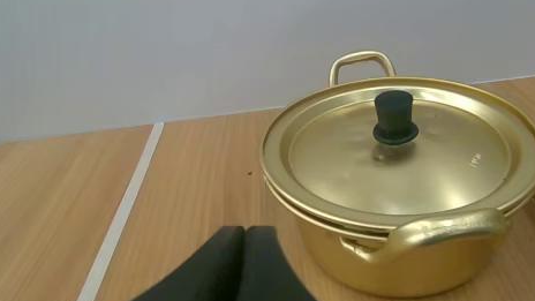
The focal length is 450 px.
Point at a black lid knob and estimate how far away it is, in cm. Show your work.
Location: (396, 128)
Opposite edges: (396, 90), (396, 144)
Size in pixels = 144 - 90 = 54 px
True size ≈ 3.3 cm
Depth = focal length × true size / size in pixels = 450 × 3.3 / 54 = 27.5 cm
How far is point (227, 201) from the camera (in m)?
0.365
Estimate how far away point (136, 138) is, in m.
0.474
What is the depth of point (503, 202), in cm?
21.8
